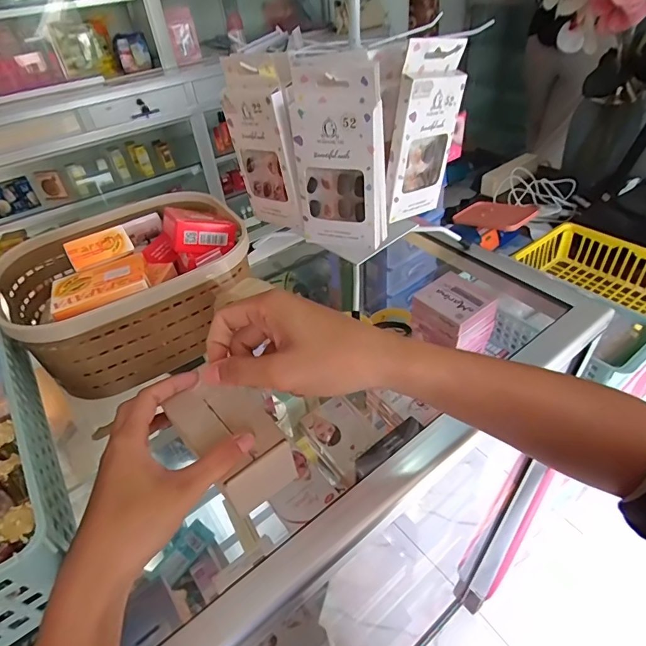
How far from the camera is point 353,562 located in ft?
3.955

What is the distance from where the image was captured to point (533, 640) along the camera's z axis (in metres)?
1.026

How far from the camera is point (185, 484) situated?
0.265 metres

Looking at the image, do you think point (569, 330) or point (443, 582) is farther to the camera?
point (443, 582)

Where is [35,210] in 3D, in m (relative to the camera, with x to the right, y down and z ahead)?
(-1.001, -0.391, 1.505)

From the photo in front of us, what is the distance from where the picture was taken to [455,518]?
1.278m

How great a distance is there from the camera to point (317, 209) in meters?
0.386

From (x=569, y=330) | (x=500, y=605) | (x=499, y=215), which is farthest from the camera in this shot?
(x=500, y=605)

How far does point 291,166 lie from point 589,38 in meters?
0.906

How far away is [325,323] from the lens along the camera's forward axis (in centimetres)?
25.3

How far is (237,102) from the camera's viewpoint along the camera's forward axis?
0.363m

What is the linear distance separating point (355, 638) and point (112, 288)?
1.153 m

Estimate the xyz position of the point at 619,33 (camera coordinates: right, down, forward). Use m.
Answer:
(0.613, -0.599, 0.895)

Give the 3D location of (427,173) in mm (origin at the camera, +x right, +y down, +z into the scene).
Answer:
(96, -138, 398)

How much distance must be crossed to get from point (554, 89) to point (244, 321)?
7.718ft

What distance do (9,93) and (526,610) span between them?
2.087m

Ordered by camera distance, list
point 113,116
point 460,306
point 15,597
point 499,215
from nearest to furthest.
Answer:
point 15,597 < point 460,306 < point 499,215 < point 113,116

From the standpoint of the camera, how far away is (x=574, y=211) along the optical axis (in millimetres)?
1014

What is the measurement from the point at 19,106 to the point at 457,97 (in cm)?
158.2

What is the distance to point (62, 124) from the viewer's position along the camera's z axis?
1438 millimetres

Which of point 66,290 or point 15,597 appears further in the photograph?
point 66,290

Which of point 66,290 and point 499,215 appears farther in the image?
point 499,215

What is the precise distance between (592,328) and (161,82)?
1.646 m
